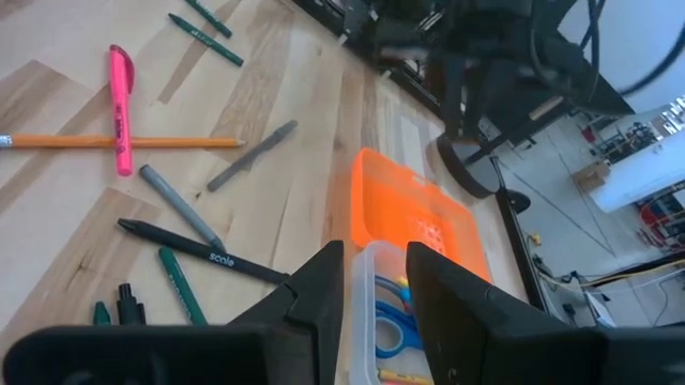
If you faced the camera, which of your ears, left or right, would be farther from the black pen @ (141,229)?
left
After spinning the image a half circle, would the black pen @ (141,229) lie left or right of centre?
right
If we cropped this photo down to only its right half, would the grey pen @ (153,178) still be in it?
no
